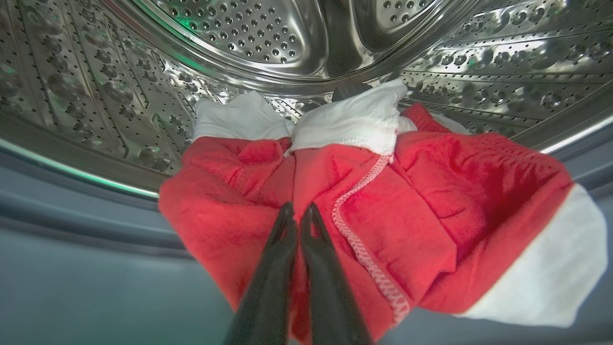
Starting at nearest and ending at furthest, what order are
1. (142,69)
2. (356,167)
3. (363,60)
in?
(356,167) < (142,69) < (363,60)

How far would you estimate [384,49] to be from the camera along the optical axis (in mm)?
346

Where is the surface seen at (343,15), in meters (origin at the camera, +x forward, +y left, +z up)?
(0.317, -0.052, 0.236)

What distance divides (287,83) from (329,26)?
0.105 metres

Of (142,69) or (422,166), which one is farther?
(142,69)

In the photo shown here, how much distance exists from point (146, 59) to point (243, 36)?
137 millimetres

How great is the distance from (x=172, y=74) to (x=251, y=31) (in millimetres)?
128

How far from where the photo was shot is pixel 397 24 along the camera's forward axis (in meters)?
0.316

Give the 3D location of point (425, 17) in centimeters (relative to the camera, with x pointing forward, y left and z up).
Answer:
(29.7, -15.7, 22.1)

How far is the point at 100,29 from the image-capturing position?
0.271 meters

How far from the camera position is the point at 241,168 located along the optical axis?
0.438 ft

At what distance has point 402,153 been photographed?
0.418 ft

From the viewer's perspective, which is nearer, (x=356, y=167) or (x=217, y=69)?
(x=356, y=167)

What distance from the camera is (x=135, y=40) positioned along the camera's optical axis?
300mm

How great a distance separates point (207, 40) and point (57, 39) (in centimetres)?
17.1

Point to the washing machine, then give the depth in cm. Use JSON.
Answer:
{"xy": [268, 33], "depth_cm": 33.3}

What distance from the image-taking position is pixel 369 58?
0.364 metres

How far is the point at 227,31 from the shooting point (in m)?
0.328

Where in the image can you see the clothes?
[421, 201]
